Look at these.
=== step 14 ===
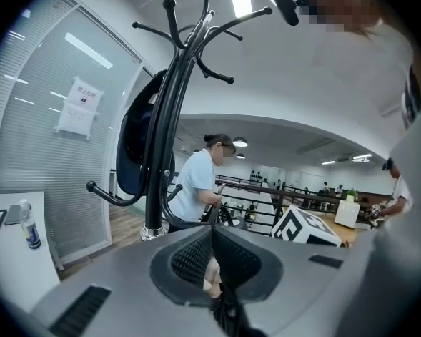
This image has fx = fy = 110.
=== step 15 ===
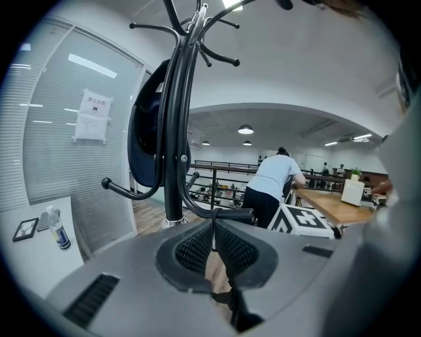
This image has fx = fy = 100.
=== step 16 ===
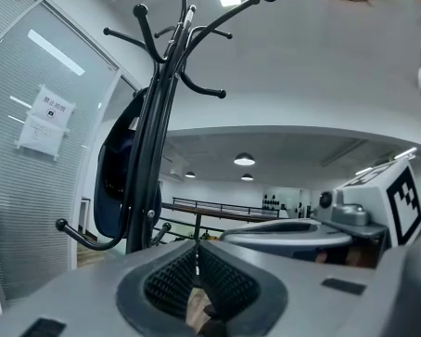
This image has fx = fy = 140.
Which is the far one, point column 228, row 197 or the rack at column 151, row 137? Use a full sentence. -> Measured from the camera, the farther of point column 228, row 197 and the rack at column 151, row 137 is point column 228, row 197.
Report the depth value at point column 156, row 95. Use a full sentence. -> From the viewpoint of this photo, point column 156, row 95 is 0.2 m away.
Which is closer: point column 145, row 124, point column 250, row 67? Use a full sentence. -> Weighing point column 145, row 124 against point column 250, row 67 for camera distance, the nearer is point column 145, row 124.
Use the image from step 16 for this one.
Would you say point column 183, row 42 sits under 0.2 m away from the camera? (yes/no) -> No
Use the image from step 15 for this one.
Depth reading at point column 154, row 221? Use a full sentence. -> The estimated depth of point column 154, row 221 from the camera is 1.4 m.
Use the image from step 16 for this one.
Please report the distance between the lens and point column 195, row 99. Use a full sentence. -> Looking through the camera, point column 195, row 99 is about 2.2 m away.
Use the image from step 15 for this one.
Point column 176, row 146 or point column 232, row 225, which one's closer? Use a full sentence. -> When point column 232, row 225 and point column 176, row 146 are compared by distance to the camera, the closer is point column 232, row 225.
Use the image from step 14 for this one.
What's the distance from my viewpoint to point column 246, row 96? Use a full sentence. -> Looking through the camera, point column 246, row 96 is about 1.7 m away.
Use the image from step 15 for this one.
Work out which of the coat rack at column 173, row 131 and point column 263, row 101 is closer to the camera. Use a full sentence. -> Of point column 263, row 101 and the coat rack at column 173, row 131, the one nearer the lens is the coat rack at column 173, row 131.
